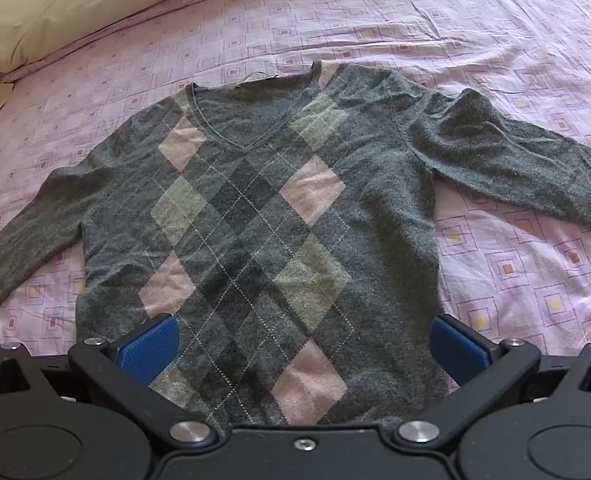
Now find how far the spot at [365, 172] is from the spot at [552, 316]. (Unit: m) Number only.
0.226
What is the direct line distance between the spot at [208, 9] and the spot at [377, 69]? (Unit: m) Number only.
0.384
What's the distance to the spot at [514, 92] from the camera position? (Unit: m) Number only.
0.402
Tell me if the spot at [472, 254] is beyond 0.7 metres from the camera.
no
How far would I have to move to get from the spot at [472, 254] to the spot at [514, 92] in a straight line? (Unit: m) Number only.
0.237
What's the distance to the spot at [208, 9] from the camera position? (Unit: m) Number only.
0.619
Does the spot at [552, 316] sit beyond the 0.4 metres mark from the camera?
no
